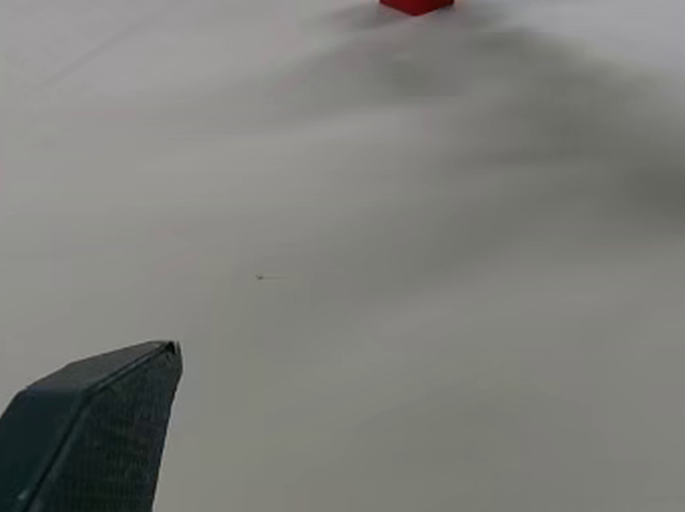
Which is farther out, the point at x=454, y=45 or the point at x=107, y=420? point at x=454, y=45
Checking: how far is the point at x=567, y=264 from my camera right now (cm)? 27.3
I'd like the distance from the camera to the point at x=366, y=81. Answer in cm. 39.0
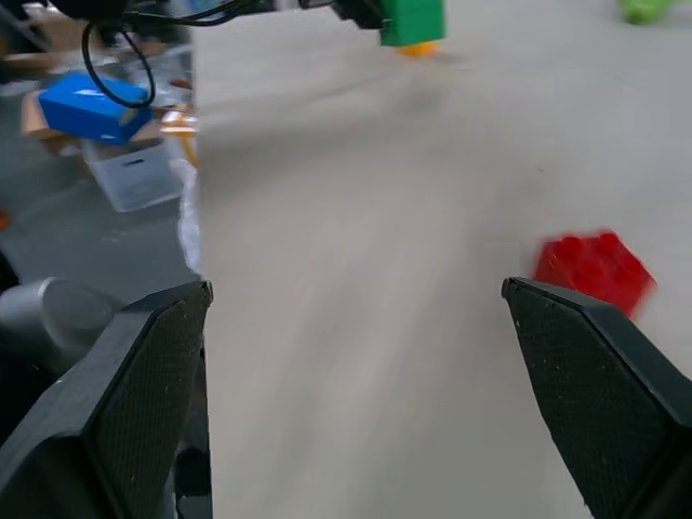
Which is farther out, the point at x=553, y=348 or the point at x=309, y=470? point at x=309, y=470
Checking: how far is the point at x=306, y=427 from my camera right now (cm)? 17.3
I'd like the distance from the camera to the point at x=146, y=361. Answer in cm. 6.8
